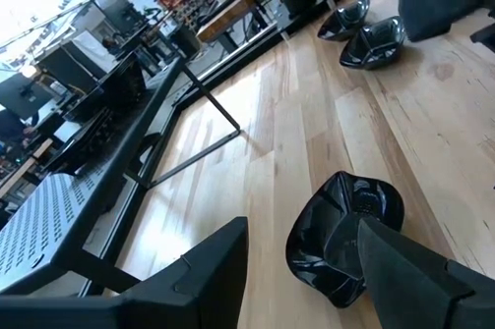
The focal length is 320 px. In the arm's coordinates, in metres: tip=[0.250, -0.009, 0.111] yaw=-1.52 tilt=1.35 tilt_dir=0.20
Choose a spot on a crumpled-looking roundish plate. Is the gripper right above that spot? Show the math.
Crumpled-looking roundish plate: at (341, 231)
Going straight down, the gripper lands: below the picture
Gap right in the picture ≈ -0.020 m
Gap up in the picture ≈ 0.097 m
Picture right, in the arm's axes = (cos(yaw), sin(yaw)) = (cos(-1.52), sin(-1.52)) = (0.051, -0.999)
Picture up, in the arm's axes = (-sin(yaw), cos(yaw)) = (0.999, 0.051)
Move = gap right × picture right + gap up × picture up = -0.020 × (0.051, -0.999) + 0.097 × (0.999, 0.051) = (0.096, 0.025) m
New position = tip + move = (0.250, -0.009) + (0.096, 0.025) = (0.346, 0.016) m
Length of the move = √(0.096² + 0.025²) = 0.099 m
Lined up (within 0.02 m)? 0.099 ≥ 0.02, so no
